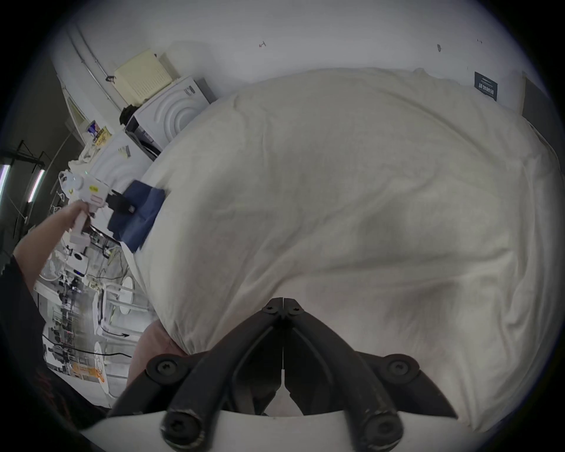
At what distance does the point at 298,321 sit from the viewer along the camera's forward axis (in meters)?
0.08

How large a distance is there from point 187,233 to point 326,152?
28.7cm

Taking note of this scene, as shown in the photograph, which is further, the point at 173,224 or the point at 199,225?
the point at 173,224

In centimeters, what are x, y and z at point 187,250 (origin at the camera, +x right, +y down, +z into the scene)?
(-16.7, 4.3, 26.2)

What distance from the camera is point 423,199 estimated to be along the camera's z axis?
16.1 cm

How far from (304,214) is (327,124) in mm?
215

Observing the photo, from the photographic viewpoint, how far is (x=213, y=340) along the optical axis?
0.17m

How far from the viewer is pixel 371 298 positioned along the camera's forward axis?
0.14 m

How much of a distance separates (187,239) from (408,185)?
14.25 inches

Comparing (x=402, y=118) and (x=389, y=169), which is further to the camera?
(x=402, y=118)

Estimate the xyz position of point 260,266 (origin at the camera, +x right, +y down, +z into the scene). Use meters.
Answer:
(-0.026, 0.049, 0.199)

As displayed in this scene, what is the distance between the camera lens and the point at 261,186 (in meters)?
0.26

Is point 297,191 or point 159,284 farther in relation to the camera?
point 159,284

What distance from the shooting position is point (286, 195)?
0.24m

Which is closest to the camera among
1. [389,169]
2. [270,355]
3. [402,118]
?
[270,355]

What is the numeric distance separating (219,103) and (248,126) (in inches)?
27.01

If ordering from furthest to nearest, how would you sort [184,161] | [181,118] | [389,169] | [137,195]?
[181,118], [184,161], [137,195], [389,169]

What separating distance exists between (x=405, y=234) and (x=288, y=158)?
0.710 feet

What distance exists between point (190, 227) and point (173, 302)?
143mm

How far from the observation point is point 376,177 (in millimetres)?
198

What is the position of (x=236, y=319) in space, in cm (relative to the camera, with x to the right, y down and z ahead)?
(-5.5, 11.2, 17.6)

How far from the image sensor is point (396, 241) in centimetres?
15.5

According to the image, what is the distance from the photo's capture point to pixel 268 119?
387mm
